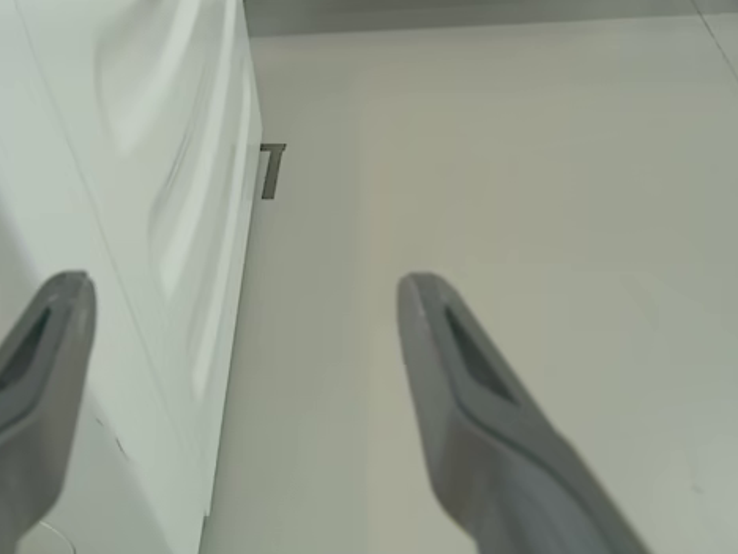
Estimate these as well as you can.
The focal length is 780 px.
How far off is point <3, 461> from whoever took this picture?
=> In this image, the depth of point <3, 461> is roughly 7.3 cm.
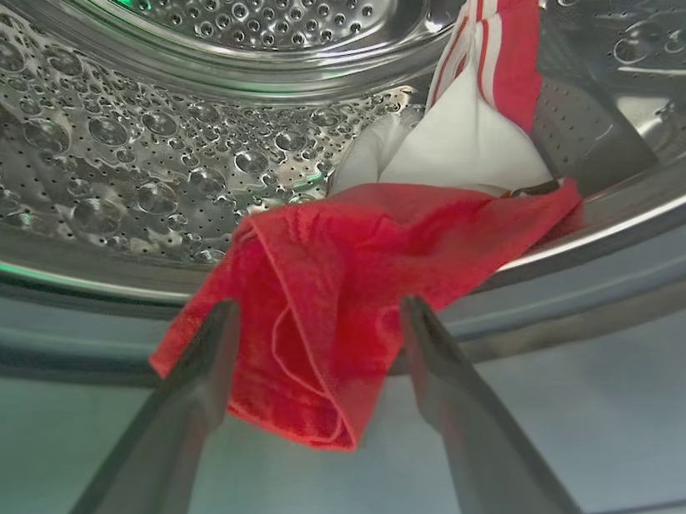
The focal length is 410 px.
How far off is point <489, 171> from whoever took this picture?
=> In this image, the depth of point <489, 171> is roughly 25.1 cm.
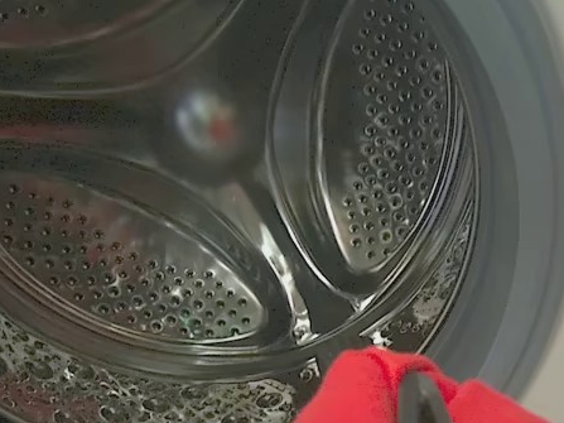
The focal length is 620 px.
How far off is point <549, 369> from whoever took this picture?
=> In this image, the depth of point <549, 369> is roughly 28.2 cm.
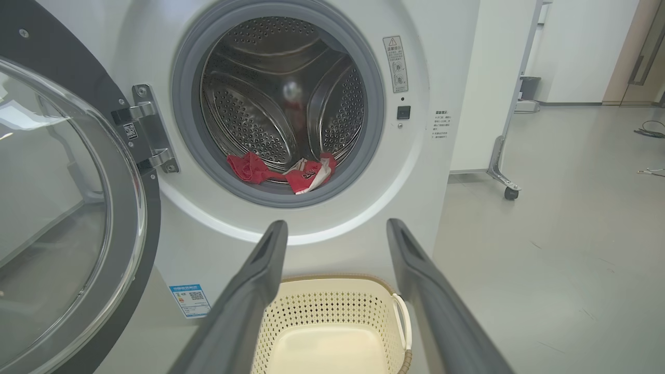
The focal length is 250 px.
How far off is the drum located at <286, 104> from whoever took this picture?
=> In this image, the depth of the drum located at <286, 104> is roughly 72.9 cm.
